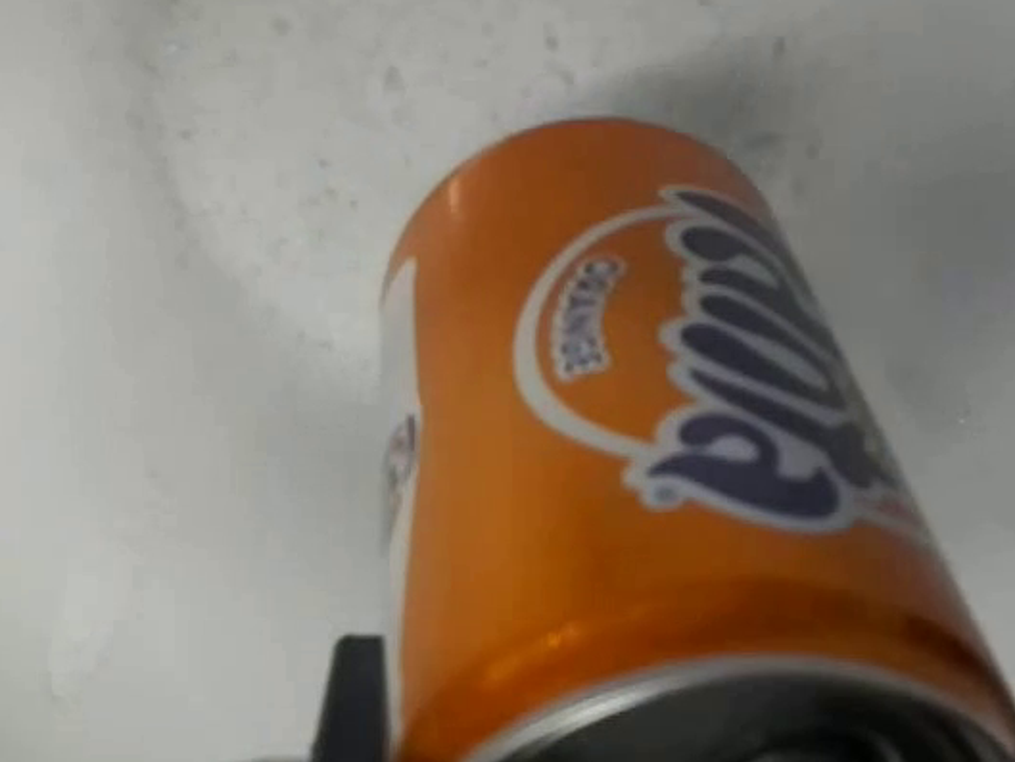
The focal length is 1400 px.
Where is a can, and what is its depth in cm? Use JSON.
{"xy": [712, 739], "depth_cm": 12.1}
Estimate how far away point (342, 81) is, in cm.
22.9
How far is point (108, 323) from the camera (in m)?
0.245
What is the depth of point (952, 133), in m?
0.237
